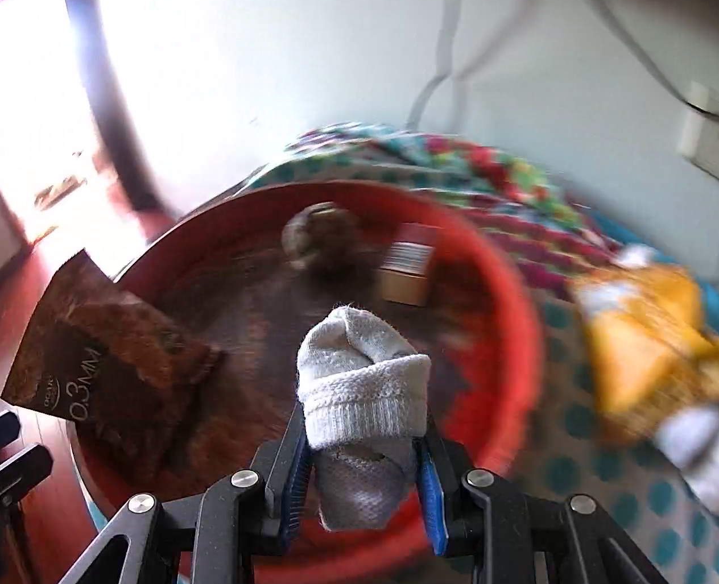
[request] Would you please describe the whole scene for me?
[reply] A gripper is holding a folded white sock above a round red basin, which contains a small box and a greyish-brown rounded object, with a brown packet at its left edge. Around it are patterned cloths, one with teal dots, and a yellow packet lies to the right. A pale wall with a cable is behind, and bright light comes in at the upper left.
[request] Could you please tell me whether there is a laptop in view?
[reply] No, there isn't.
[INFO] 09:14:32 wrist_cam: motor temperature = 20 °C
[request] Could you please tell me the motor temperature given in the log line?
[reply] The motor temperature in the log line is 20 °C.
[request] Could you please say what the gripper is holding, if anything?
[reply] A folded white sock.
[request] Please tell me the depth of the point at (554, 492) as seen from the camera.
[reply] 14.7 cm.
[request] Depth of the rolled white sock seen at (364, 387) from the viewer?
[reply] 9.2 cm.
